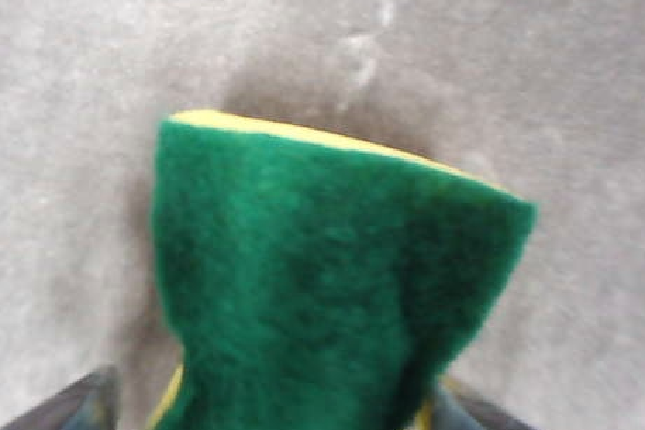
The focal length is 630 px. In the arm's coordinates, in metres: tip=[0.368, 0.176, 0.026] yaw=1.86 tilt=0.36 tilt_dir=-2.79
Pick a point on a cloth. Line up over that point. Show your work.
Cloth: pixel (300, 388)
Going straight down, the gripper lands at: (268, 380)
Gap right in the picture ≈ 0.006 m
Gap up in the picture ≈ 0.002 m
Picture right, in the arm's axes = (cos(yaw), sin(yaw)) = (cos(1.86), sin(1.86)) = (-0.285, 0.958)
Picture up, in the arm's axes = (-sin(yaw), cos(yaw)) = (-0.958, -0.285)
Move = gap right * picture right + gap up * picture up = 0.006 * (-0.285, 0.958) + 0.002 * (-0.958, -0.285) = (-0.004, 0.005) m
Goal = tip + move = (0.368, 0.176) + (-0.004, 0.005) = (0.364, 0.181) m
Distance to move = sqrt((-0.004)^2 + 0.005^2) = 0.006 m
Lined up before moving (within 0.02 m)? 0.006 < 0.02, so yes
